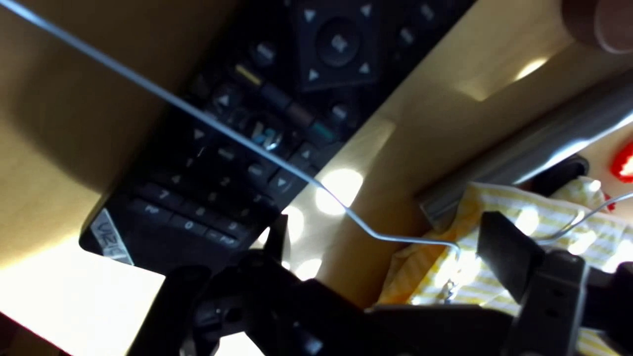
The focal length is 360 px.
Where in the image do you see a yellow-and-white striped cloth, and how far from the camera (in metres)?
(549,209), 0.182 metres

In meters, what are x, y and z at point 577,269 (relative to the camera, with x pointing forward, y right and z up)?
(0.110, 0.079, -0.027)

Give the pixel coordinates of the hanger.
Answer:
(272,157)

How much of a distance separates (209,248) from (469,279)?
129mm

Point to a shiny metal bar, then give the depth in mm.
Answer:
(524,148), 178 mm

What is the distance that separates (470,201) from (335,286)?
0.318 feet

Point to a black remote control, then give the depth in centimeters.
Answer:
[198,166], 12.5 centimeters

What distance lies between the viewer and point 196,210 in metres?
0.135

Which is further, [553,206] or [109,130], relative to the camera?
[553,206]

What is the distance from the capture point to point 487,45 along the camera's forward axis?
0.154 metres

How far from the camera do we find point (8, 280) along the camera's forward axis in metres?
0.160

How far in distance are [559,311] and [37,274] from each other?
198mm

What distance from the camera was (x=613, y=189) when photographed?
240 millimetres

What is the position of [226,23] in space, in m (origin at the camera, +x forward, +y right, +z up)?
(0.123, -0.031, 0.053)

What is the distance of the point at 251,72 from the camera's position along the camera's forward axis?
0.361ft

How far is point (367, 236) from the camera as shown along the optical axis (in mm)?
204

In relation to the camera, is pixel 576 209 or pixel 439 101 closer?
pixel 439 101

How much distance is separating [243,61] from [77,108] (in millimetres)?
65

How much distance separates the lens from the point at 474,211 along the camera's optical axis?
16.8 centimetres

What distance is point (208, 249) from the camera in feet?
0.479

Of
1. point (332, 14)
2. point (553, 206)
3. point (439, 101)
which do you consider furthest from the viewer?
point (553, 206)
